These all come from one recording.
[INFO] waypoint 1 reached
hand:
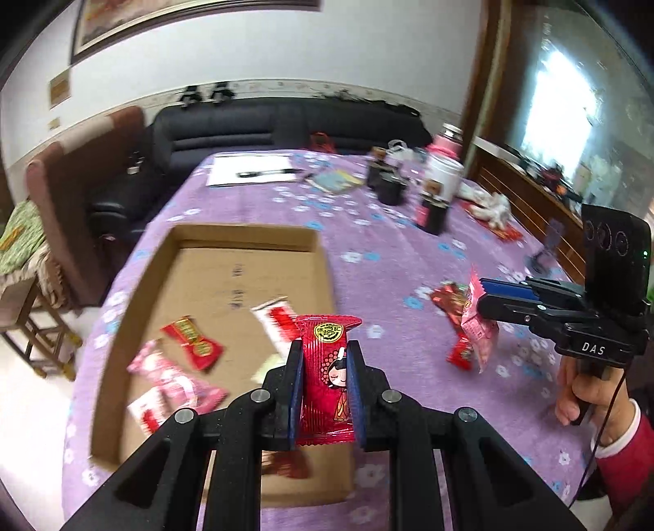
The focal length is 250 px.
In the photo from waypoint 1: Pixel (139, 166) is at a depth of 1.05 m.
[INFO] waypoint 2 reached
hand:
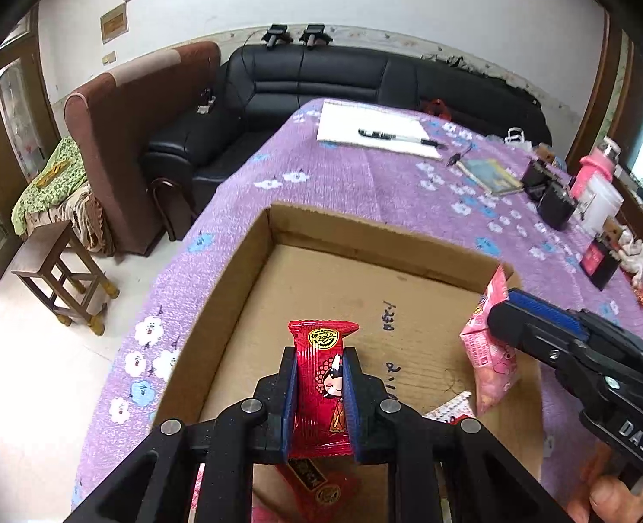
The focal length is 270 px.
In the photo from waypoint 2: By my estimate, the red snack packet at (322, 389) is 0.10 m from the camera.
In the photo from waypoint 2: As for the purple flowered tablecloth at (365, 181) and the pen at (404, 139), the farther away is the pen.
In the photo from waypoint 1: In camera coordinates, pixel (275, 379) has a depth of 0.09 m.
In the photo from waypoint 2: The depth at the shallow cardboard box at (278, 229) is 0.20 m.
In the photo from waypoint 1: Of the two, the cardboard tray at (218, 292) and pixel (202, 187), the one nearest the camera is the cardboard tray at (218, 292).
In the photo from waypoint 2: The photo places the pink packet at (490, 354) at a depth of 0.11 m.
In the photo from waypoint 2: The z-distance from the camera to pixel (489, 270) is 0.18 m.
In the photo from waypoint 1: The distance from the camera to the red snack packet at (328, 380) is 0.10 m.
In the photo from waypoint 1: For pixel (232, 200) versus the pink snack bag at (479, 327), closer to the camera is the pink snack bag at (479, 327).
